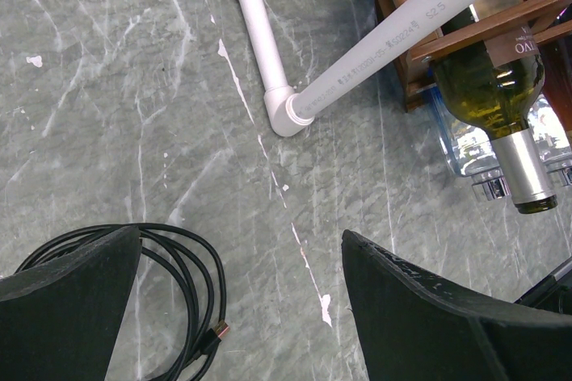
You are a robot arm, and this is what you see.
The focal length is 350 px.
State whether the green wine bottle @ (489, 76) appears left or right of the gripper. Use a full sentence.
Aligning the TCP with the green wine bottle @ (489, 76) requires a shift to the right.
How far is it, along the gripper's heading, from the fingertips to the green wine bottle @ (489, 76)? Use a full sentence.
Depth-wise, along the approach, the green wine bottle @ (489, 76) lies in front of the fingers by 167 millimeters.
